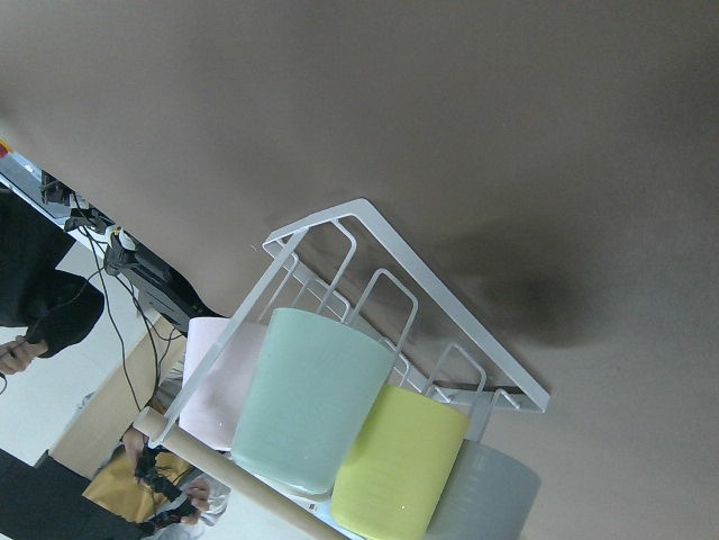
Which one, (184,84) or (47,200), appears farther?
(47,200)

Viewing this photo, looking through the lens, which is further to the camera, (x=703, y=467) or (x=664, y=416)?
(x=703, y=467)

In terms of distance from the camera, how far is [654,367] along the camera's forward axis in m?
0.315

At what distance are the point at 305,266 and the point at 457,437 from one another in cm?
19.8

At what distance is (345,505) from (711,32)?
0.277m

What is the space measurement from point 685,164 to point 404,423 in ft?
0.628

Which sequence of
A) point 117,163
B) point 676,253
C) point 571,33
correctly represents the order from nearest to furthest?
point 571,33 < point 676,253 < point 117,163

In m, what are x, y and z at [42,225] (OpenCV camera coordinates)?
(-0.895, -0.134, 1.468)

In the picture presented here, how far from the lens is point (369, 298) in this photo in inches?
17.12

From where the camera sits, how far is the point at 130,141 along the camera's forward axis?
0.426m

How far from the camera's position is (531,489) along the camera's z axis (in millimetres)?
337

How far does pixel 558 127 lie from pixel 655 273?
0.094 meters

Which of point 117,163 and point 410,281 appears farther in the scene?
point 117,163

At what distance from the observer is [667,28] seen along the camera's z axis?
0.552ft

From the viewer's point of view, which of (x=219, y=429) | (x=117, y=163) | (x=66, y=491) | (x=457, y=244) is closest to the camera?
(x=457, y=244)

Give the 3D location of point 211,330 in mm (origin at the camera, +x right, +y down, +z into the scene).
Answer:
(-100, 38, 353)

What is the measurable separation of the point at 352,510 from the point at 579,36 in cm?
25.8

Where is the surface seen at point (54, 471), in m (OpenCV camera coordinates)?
(-0.617, 0.401, 1.051)

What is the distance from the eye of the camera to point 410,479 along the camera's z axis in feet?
0.972

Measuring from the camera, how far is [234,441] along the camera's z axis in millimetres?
278

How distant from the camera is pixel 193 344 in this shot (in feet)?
1.183

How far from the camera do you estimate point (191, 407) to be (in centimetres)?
34.5

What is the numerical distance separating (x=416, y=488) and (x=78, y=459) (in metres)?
1.025
